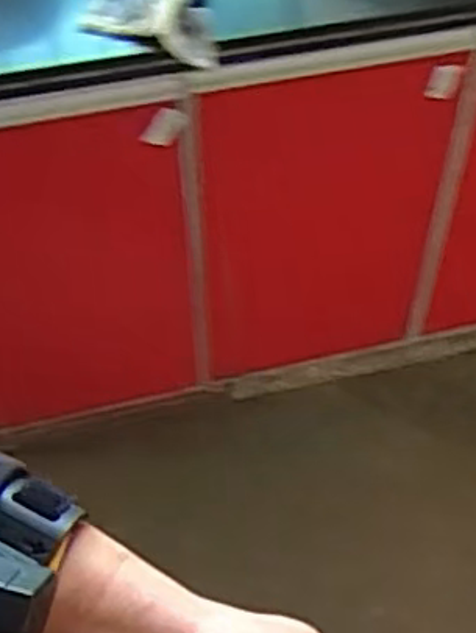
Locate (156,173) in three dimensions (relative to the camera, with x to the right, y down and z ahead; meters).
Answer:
(-0.097, -0.173, 1.136)

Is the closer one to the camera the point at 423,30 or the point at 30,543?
the point at 30,543

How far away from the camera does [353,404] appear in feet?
5.083

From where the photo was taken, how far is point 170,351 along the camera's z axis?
1.428 m

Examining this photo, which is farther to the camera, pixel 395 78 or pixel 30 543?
pixel 395 78

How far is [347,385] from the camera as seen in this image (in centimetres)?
162.8

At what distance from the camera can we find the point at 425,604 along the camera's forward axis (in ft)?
4.476

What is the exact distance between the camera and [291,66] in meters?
1.021

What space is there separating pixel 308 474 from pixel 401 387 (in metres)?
0.280

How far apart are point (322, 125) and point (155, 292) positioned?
348mm

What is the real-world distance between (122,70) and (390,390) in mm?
862

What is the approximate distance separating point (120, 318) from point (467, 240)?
0.527m

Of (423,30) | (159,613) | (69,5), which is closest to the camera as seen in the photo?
(159,613)

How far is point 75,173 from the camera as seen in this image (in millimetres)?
1105

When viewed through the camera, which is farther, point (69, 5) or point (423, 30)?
point (69, 5)

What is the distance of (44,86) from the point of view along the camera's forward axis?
960mm

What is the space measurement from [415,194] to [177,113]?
39.7cm

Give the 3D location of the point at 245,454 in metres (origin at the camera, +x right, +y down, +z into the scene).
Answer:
(0.013, 0.218, 1.484)

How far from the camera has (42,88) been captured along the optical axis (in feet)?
3.156

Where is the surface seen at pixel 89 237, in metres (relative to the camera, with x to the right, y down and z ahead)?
(-0.189, -0.101, 1.202)

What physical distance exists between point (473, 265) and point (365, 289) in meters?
0.172

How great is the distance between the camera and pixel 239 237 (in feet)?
4.265

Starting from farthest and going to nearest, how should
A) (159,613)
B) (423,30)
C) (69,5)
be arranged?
(69,5)
(423,30)
(159,613)
